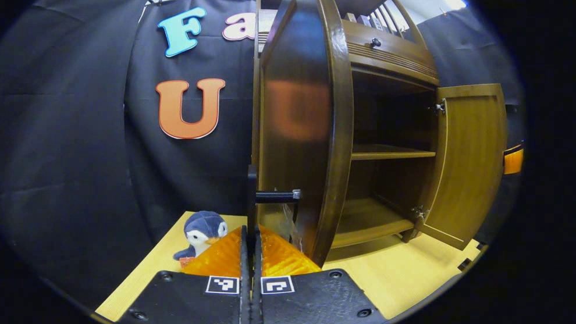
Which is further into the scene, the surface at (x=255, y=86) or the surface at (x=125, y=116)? The surface at (x=125, y=116).
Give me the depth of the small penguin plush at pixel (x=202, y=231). 311 millimetres.
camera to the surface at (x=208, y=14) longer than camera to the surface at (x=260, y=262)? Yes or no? Yes.
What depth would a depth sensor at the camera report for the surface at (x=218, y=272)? 71 millimetres.
